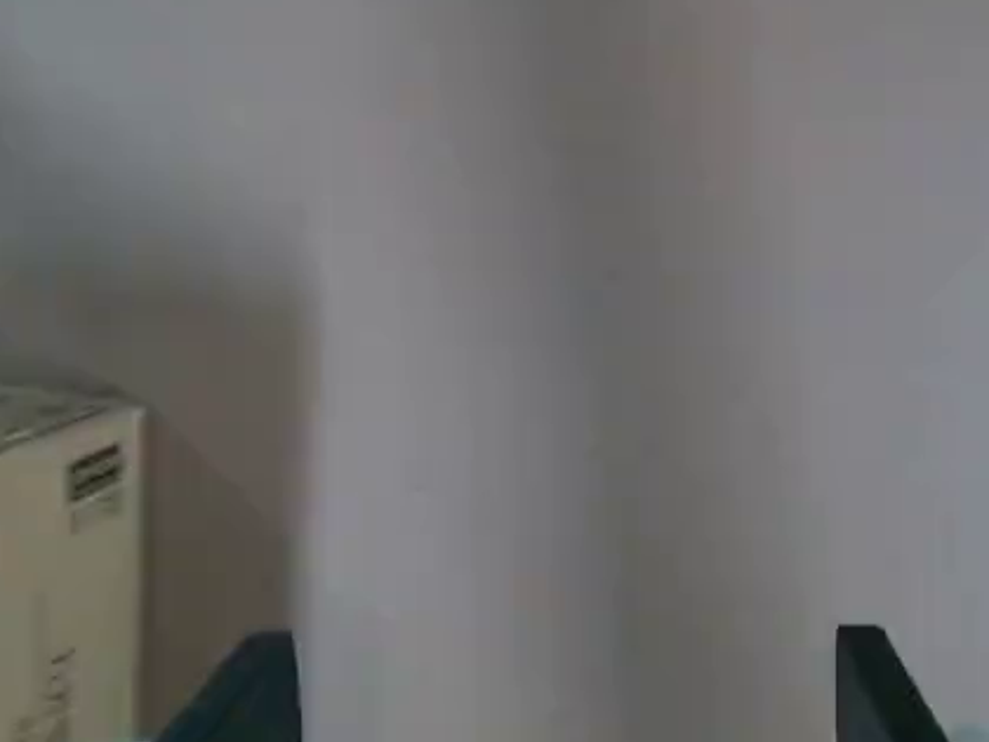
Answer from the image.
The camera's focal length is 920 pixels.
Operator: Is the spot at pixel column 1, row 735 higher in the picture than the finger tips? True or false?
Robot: False.
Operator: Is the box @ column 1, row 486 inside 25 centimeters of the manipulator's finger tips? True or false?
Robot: False.
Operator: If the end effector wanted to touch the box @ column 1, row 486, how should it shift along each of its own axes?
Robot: 30.1 centimeters to the left; 6.5 centimeters down; 28.5 centimeters forward.
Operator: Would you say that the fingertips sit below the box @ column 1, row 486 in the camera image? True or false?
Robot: True.
